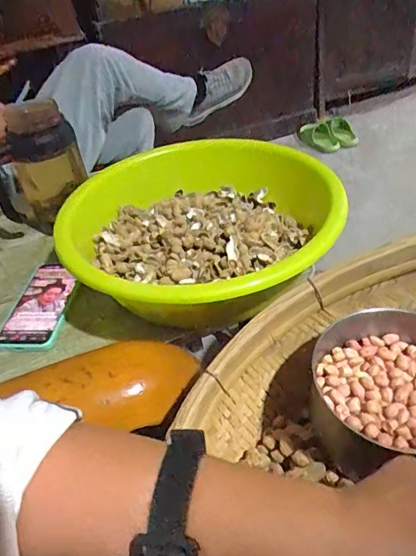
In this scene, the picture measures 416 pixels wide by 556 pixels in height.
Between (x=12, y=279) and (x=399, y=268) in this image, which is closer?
(x=399, y=268)

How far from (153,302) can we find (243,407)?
13.0 centimetres

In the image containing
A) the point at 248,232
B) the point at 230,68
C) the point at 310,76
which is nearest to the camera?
the point at 248,232

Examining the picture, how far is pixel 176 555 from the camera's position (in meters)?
0.240

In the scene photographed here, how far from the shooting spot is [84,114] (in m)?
1.049

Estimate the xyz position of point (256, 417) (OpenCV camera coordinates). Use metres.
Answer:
(0.045, 0.130, 0.429)

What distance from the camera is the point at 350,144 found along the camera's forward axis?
6.855ft

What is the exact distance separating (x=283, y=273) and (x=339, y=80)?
174.5 cm

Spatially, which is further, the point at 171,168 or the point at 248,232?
the point at 171,168

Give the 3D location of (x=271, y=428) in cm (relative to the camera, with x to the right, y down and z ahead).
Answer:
(5.9, 14.0, 42.8)

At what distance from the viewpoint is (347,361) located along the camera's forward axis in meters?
0.404

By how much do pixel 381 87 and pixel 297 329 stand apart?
1.899 m

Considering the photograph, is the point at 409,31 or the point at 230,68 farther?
the point at 409,31

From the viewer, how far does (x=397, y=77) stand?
2.028 m

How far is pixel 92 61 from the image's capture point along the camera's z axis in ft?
2.990

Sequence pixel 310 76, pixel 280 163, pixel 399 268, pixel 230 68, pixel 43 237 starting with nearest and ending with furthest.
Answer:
1. pixel 399 268
2. pixel 280 163
3. pixel 43 237
4. pixel 230 68
5. pixel 310 76

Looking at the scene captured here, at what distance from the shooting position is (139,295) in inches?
17.23

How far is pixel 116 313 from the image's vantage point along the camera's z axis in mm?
575

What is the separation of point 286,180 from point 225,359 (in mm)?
323

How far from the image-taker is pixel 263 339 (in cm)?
41.1

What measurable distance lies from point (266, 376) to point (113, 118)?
0.861 meters

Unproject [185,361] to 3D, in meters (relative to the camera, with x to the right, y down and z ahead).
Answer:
(-0.024, 0.088, 0.483)

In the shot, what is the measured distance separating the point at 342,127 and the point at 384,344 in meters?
1.816
